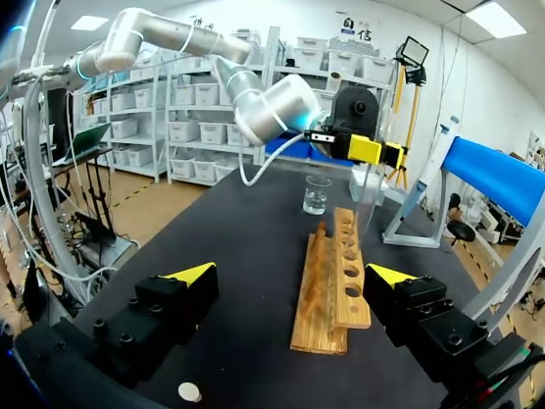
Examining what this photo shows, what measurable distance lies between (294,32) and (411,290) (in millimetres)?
2653

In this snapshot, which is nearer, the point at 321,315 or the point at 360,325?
the point at 360,325

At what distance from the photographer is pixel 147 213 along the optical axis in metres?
1.80

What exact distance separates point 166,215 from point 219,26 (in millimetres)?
2412

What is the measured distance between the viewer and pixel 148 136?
247.9 cm

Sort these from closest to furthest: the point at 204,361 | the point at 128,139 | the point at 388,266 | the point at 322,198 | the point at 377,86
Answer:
the point at 204,361, the point at 388,266, the point at 322,198, the point at 377,86, the point at 128,139

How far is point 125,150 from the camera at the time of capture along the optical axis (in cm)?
246.9

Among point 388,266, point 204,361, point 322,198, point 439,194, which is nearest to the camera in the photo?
point 204,361

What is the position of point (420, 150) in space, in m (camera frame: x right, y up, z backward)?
(1.789, 0.648, -1.993)

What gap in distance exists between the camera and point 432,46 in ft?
4.48

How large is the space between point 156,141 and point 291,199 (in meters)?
2.44

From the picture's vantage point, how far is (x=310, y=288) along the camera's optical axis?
26.7 centimetres

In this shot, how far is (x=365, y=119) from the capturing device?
25.7 centimetres

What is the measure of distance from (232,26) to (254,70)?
41.56 inches

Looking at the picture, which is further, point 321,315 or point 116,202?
point 116,202

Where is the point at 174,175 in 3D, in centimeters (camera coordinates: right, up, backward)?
(-119.9, 34.4, -231.6)

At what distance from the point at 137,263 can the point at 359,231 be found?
363 millimetres

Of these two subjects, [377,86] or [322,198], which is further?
[377,86]

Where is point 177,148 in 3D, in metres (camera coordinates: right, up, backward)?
(-1.280, 0.725, -2.495)

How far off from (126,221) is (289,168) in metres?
1.80

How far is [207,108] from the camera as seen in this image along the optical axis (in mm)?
1887

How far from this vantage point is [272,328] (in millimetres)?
237

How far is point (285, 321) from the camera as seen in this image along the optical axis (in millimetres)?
248
